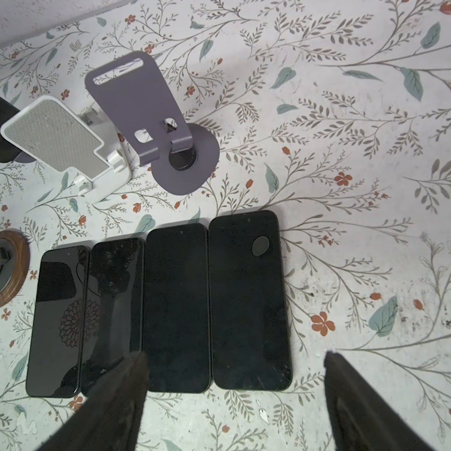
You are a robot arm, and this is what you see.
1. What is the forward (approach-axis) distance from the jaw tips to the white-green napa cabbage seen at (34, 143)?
I don't see any white-green napa cabbage in this image.
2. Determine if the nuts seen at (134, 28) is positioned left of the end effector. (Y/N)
I can't spot any nuts.
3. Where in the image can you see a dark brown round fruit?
I can't spot any dark brown round fruit.
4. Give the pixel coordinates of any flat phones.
(177, 312)
